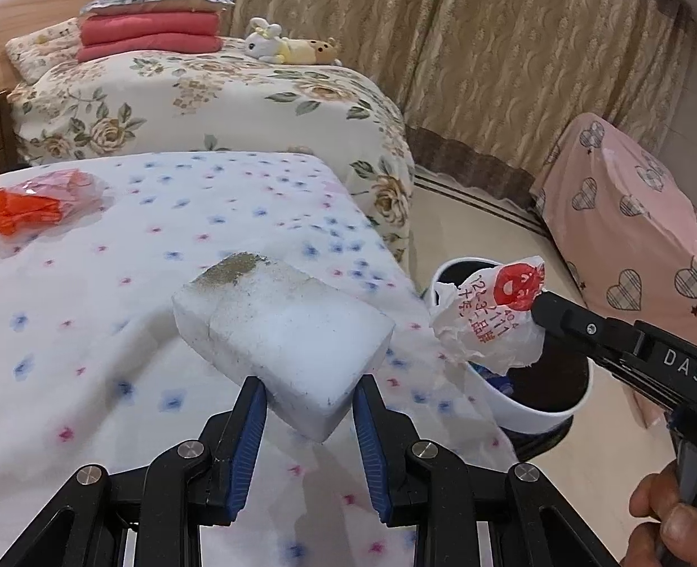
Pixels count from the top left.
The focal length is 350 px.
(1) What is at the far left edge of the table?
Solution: It is a crumpled, shiny red-orange plastic wrapper or bag.
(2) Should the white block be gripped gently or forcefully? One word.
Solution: Gently
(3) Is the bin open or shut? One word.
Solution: Open
(4) What's the camera depth reading for the spot at (240,324)? Tell me briefly.
Solution: Around 11.6 centimeters.
